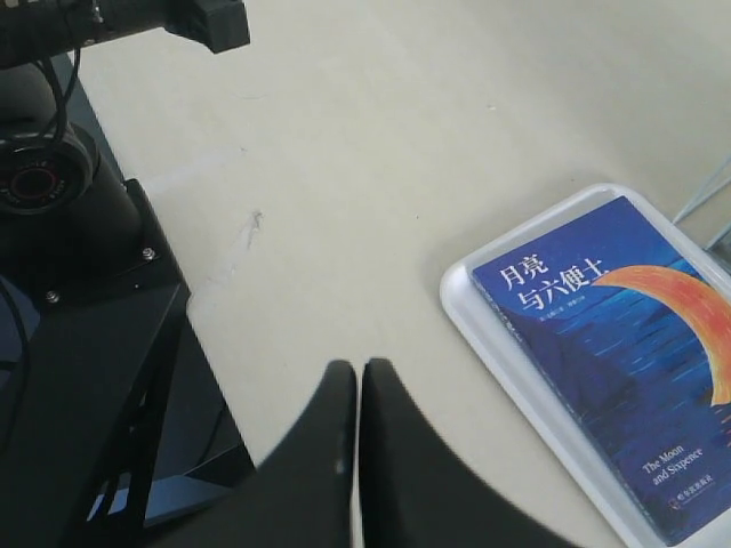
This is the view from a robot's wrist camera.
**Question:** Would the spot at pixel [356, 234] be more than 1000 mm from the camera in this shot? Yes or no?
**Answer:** no

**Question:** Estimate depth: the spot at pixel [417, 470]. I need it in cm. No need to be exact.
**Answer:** Its depth is about 8 cm.

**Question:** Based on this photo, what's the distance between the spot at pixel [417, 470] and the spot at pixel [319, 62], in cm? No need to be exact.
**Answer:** It's about 55 cm.

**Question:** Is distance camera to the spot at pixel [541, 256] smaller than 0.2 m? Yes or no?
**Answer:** no

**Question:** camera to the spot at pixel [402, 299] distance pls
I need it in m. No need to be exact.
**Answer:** 0.43 m or so.

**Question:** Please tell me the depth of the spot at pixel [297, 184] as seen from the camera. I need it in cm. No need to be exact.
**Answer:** Roughly 50 cm from the viewpoint.

